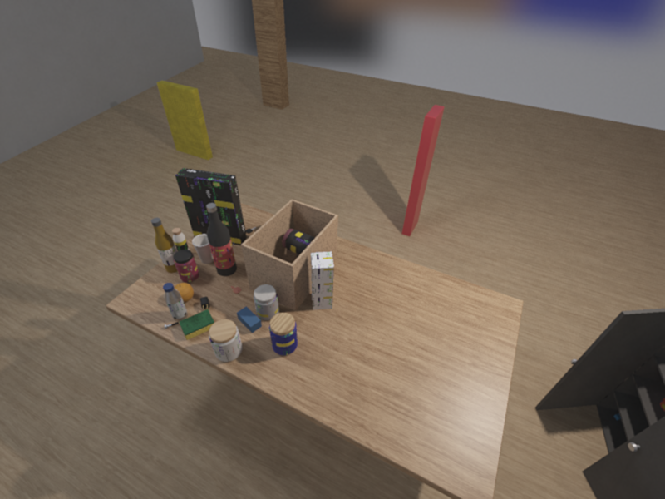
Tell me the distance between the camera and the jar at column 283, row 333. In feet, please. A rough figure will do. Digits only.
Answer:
3
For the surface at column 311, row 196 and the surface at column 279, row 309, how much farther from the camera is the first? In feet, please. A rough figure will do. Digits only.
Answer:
5
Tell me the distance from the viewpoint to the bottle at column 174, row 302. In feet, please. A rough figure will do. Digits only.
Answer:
4
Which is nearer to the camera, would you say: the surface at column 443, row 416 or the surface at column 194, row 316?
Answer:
surface at column 443, row 416
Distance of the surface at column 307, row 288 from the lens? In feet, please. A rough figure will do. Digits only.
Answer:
4
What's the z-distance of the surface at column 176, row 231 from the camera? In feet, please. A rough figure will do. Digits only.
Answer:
5
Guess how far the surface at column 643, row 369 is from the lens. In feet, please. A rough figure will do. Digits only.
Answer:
5
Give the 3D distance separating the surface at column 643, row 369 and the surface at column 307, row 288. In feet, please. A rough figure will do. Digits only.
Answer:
5
